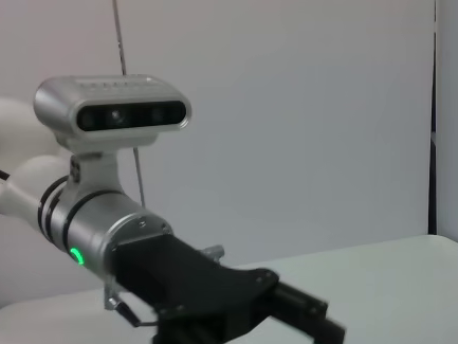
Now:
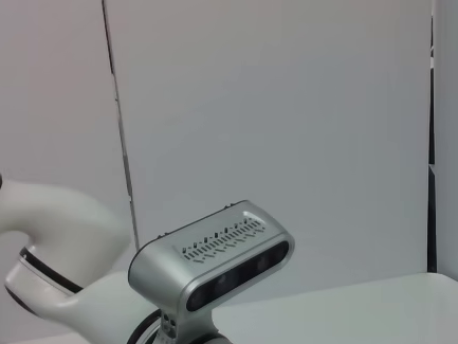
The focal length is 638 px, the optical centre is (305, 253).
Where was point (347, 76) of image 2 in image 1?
[351, 36]
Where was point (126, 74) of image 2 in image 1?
[131, 32]
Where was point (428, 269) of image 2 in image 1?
[429, 231]
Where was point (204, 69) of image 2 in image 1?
[209, 27]
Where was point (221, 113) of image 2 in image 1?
[226, 73]
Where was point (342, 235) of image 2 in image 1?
[344, 196]
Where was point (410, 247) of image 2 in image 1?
[411, 209]
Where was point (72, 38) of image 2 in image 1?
out of view
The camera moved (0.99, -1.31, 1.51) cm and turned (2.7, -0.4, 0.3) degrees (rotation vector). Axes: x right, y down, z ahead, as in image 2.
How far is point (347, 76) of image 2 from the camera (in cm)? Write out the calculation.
Match in image 1: (351, 36)
Lens distortion: small
Without the rotation = (351, 36) rotated by (-2.7, 0.4, -0.3) degrees = (354, 69)
Disparity in x = 354 - 347 = 7 px, too small to triangulate
Depth ≈ 81.2 cm
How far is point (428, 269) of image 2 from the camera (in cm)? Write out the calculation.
Match in image 1: (429, 231)
Lens distortion: small
Without the rotation = (429, 231) rotated by (-2.7, 0.4, -0.3) degrees = (434, 260)
Disparity in y = 260 - 269 = -9 px, too small to triangulate
Depth ≈ 95.9 cm
